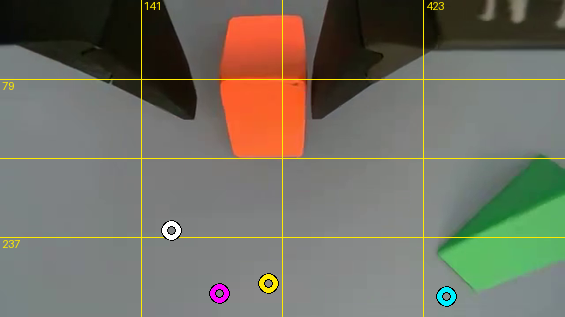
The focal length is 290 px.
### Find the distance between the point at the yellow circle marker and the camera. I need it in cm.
13.3

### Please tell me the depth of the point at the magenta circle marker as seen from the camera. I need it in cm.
13.3

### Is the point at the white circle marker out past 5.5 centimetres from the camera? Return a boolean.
true

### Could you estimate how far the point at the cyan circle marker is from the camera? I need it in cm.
13.6

